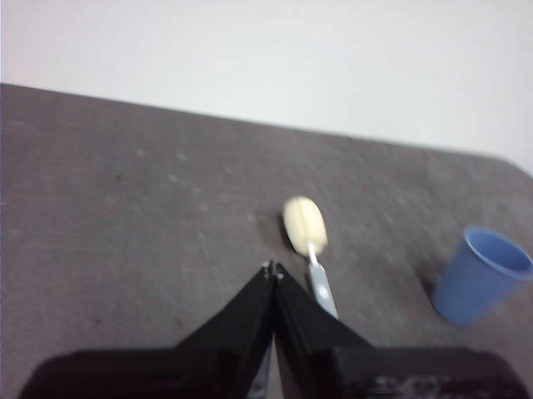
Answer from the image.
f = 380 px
* **shift to point the jaws at the cup at column 483, row 277:** Right: 23.4 cm and down: 15.7 cm.
* **tool tip to the brush at column 306, row 237:** 35.3 cm.
* **jaw tips to the cup at column 483, row 277 forward along the gripper's pointing direction:** 25.1 cm.
